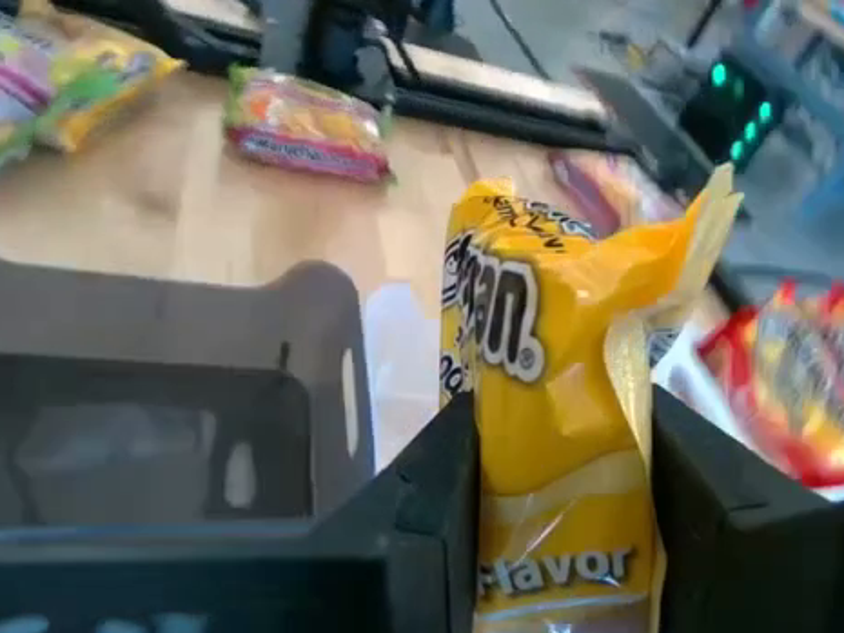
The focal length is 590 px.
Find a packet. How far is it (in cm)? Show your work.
Position in the image: (298, 126)
Edge pixels: (226, 110), (380, 137)
Apparent span = sqrt((380 - 226)^2 + (137 - 110)^2) = 156 px
Physical span ≈ 11.9 cm
Distance from the camera = focal length * physical span / apparent span = 590 * 11.9 / 156 = 45.0 cm
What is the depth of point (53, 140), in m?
0.374
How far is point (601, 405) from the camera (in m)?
0.079
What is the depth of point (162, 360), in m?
0.310
